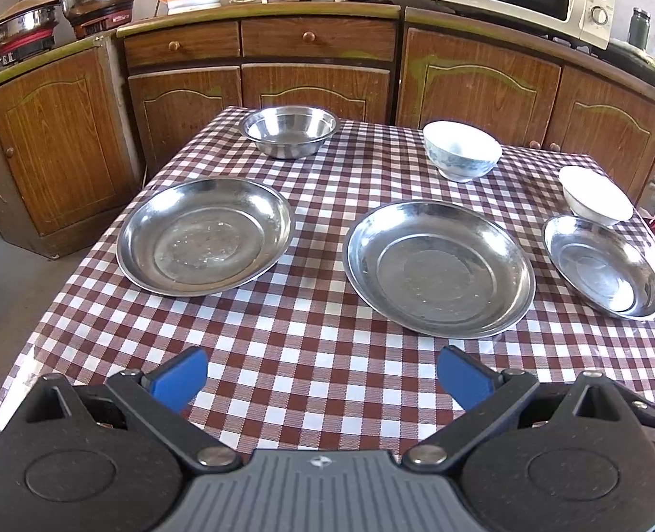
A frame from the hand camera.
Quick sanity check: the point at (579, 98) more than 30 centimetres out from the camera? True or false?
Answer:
True
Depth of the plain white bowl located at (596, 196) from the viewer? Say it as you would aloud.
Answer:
Forty-nine centimetres
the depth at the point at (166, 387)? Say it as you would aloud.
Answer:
Ten centimetres
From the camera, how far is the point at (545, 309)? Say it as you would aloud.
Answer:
Thirty-four centimetres
